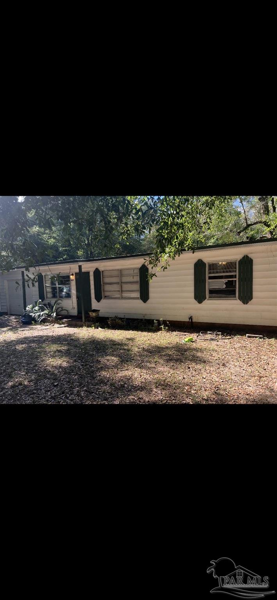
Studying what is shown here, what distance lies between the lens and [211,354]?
525 cm

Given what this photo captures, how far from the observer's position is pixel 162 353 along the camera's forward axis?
544 cm

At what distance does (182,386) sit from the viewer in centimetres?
370

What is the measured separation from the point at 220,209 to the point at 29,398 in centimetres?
576

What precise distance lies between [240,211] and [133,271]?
10.3 m

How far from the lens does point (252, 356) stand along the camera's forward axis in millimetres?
5027

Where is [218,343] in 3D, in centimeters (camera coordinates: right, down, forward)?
(197, 107, 607)

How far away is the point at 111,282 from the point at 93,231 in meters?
3.73

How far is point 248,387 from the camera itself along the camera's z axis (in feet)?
11.9

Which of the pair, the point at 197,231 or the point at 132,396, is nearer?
the point at 132,396

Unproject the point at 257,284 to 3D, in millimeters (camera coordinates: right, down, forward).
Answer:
(3228, -407, 6691)

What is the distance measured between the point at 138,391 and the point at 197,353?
2.22 metres

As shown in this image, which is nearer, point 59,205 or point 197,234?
point 59,205

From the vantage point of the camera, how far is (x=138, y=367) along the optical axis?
15.1ft

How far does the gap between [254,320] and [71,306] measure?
279 inches

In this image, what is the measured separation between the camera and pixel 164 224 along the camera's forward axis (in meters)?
4.50

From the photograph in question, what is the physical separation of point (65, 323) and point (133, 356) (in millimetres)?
5330

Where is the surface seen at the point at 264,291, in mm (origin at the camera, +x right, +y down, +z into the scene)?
(3374, -236, 6625)

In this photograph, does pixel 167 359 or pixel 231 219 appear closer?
pixel 167 359

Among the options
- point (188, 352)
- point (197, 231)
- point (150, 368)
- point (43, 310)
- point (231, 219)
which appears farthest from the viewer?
point (231, 219)

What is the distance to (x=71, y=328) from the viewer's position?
29.3ft

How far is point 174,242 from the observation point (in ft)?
16.8

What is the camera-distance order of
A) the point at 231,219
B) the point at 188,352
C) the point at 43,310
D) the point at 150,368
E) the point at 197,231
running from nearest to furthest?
the point at 150,368 < the point at 188,352 < the point at 197,231 < the point at 43,310 < the point at 231,219
